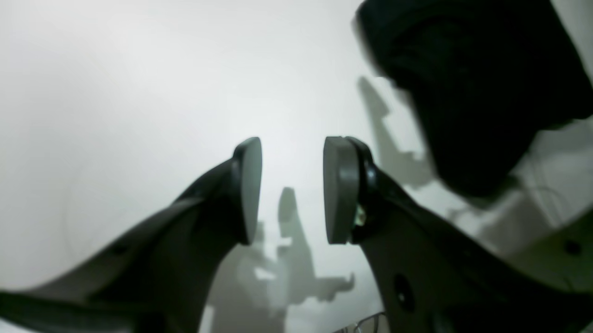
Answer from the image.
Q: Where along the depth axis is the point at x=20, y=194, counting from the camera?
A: roughly 214 millimetres
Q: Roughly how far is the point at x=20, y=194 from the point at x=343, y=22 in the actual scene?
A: roughly 340 millimetres
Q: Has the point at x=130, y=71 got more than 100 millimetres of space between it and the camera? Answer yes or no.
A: yes
